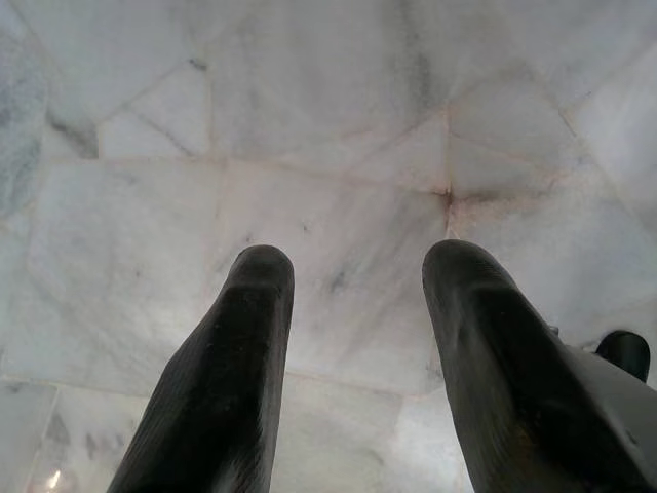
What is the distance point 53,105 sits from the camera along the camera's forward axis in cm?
72.3

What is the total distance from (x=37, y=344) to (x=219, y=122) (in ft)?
1.614

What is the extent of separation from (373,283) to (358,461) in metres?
0.283

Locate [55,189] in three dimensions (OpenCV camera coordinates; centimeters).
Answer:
(-47.5, -9.4, 71.5)

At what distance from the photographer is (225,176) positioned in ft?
2.250

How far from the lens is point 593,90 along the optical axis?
0.646 m

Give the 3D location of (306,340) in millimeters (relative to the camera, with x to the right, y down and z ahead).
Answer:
(-39, 154, 664)

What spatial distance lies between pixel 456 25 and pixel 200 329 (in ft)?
2.406

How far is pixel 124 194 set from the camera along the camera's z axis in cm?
70.2

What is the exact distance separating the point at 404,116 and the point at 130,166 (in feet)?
1.526

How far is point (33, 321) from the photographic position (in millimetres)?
711

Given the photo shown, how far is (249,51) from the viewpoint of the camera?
68.9 cm

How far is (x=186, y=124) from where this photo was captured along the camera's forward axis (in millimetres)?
696

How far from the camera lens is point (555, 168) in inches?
25.34

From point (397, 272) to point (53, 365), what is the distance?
0.603 metres

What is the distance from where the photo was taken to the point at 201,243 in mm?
686

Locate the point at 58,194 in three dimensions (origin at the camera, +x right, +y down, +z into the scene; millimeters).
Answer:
(-471, -85, 714)

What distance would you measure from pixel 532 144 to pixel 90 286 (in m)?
0.761
